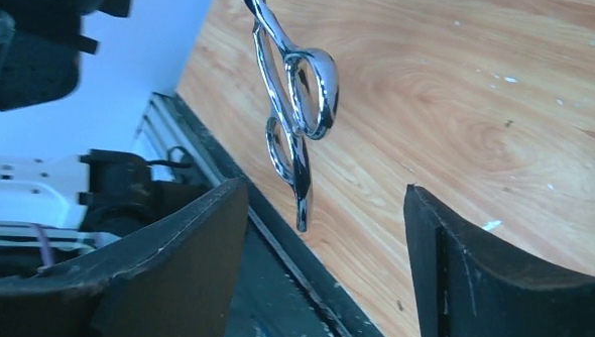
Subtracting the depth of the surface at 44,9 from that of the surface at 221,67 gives 0.34 m.
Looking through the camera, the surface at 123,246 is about 0.09 m away.
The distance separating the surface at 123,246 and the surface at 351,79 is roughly 0.34 m.
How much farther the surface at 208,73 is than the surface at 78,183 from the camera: 0.19 m.
